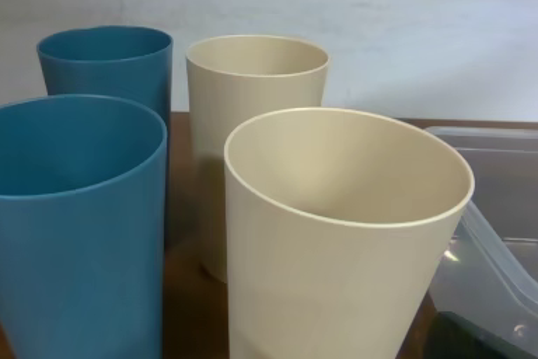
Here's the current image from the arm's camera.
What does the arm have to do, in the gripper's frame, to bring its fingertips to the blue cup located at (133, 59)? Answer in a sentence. The hand-frame displacement from the fingertips to the blue cup located at (133, 59) is 0.046 m left, 0.015 m up and 0.207 m forward.
